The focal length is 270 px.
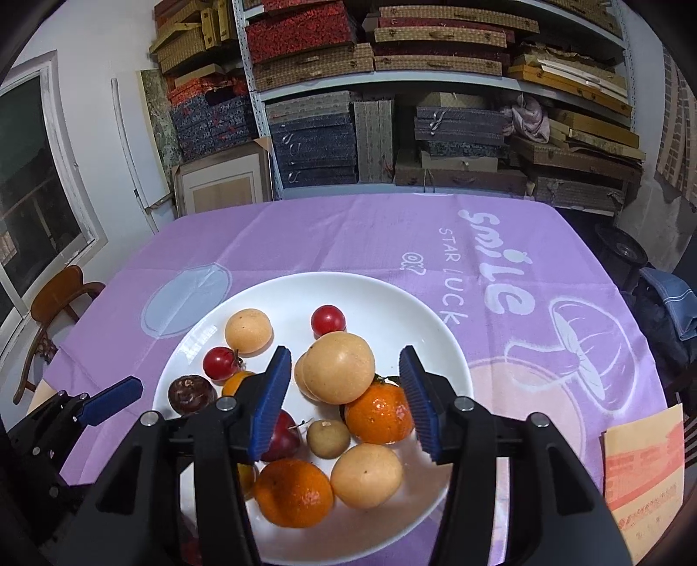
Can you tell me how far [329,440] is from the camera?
0.153 m

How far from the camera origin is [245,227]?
0.484m

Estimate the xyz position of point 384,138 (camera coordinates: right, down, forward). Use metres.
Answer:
(0.180, -0.656, 1.048)

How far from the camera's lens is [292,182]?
4.105ft

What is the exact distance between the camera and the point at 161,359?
0.849 ft

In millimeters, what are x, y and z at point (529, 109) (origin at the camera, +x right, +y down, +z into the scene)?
(845, -811, 793)

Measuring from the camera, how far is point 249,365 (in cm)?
23.3

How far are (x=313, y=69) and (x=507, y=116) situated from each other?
87.9cm

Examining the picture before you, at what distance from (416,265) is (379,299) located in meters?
0.107

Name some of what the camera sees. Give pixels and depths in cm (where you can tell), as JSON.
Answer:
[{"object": "plate", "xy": [436, 331], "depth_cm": 20.4}, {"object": "tan round fruit", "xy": [339, 367], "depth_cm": 14.9}, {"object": "tablecloth", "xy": [349, 235], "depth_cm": 40.4}, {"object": "chair", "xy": [57, 301]}]

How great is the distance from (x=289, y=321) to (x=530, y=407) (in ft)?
0.794

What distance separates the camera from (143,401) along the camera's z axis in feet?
0.696

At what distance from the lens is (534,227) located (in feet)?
1.195

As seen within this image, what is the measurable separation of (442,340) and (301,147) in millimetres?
1192

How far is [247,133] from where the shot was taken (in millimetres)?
1137

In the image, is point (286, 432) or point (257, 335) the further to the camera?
point (257, 335)

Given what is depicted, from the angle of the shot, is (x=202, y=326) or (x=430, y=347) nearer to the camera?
(x=430, y=347)

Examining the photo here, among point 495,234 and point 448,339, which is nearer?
point 448,339
